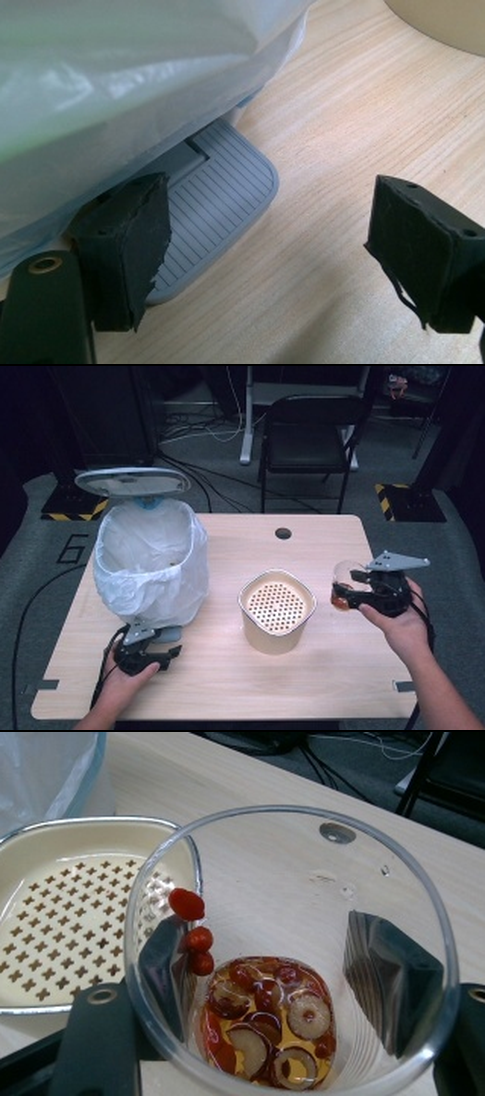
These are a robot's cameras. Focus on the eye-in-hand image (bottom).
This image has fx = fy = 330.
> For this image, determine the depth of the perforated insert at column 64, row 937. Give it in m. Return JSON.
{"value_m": 0.207}
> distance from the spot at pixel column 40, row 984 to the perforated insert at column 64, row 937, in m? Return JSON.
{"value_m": 0.033}
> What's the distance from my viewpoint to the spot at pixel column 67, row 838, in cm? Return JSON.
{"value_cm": 23.7}
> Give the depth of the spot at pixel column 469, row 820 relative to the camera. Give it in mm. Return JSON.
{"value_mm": 1468}
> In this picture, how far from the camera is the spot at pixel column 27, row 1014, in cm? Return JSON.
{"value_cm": 15.0}
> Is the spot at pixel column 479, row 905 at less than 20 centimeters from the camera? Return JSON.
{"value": false}
